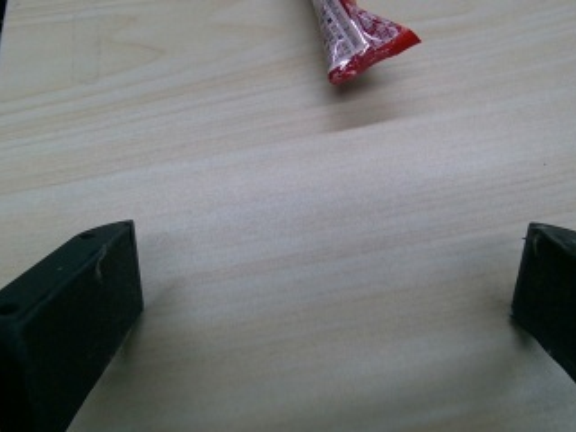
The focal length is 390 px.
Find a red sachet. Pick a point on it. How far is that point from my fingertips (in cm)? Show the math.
Where the fingertips would meet: at (324, 242), depth ~ 11.4 cm
Red sachet: at (360, 35), depth ~ 11.5 cm
Forward = object depth - fingertip depth = 11.5 - 11.4 = 0.1 cm
Right of the fingertips ~ 1.1 cm
Down from the fingertips ~ -6.1 cm
Total distance = sqrt(forward**2 + right**2 + down**2) = sqrt(0.1**2 + 1.1**2 + (-6.1)**2) = 6.2 cm
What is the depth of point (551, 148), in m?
0.117
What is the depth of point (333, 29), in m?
0.118
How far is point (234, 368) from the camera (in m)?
0.094
